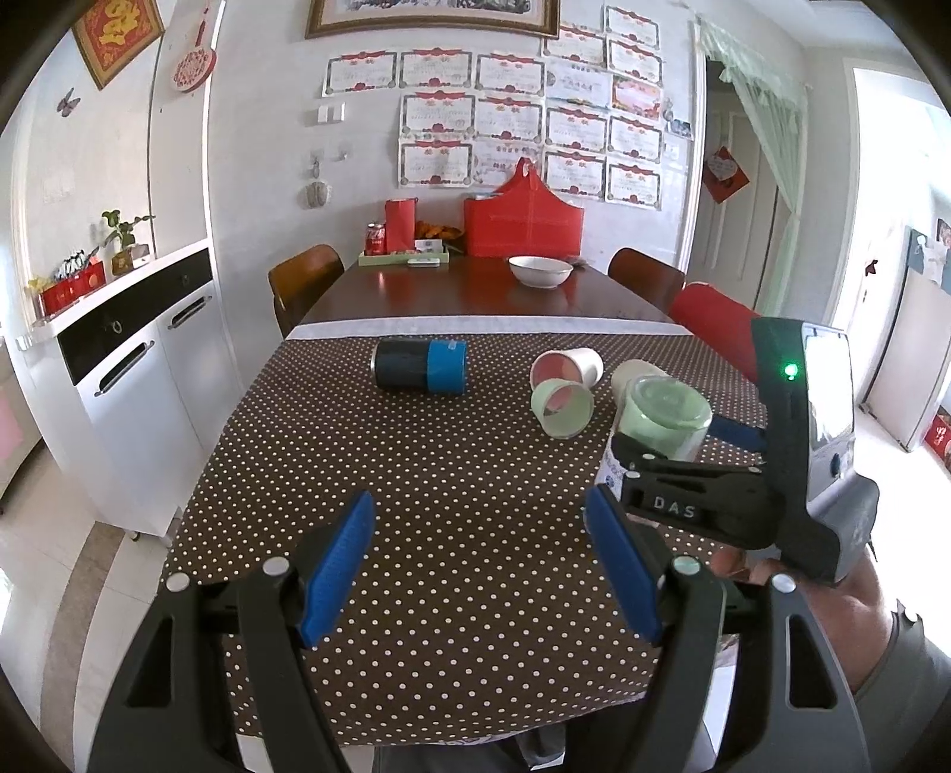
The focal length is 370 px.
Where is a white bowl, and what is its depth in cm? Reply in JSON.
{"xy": [536, 272], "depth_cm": 89.3}
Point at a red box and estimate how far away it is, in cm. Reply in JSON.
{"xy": [523, 221], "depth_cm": 117.1}
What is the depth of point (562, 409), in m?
0.418
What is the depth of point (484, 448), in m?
0.391
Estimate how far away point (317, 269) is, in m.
1.005
